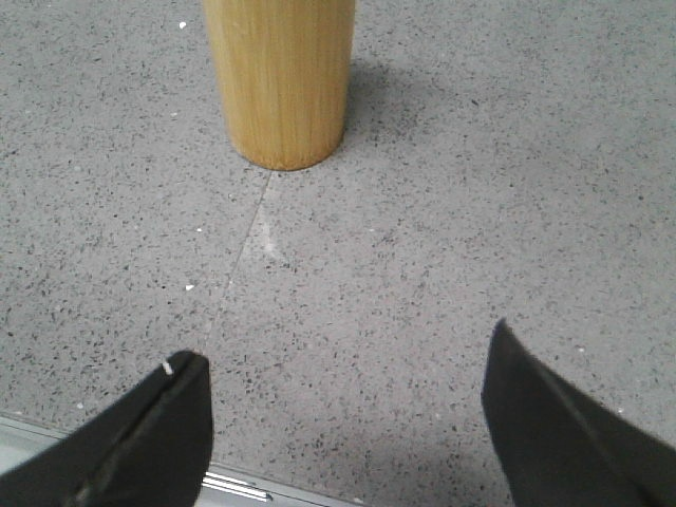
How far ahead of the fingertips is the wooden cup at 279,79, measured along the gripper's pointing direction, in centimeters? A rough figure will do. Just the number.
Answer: 19
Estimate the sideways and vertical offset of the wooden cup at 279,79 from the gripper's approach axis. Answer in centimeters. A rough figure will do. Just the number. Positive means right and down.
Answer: (-3, -5)
